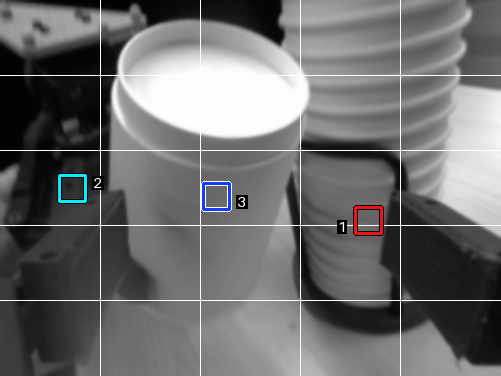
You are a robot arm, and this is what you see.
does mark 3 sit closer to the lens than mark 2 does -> yes
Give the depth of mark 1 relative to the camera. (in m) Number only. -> 0.189
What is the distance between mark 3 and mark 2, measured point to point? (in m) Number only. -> 0.094
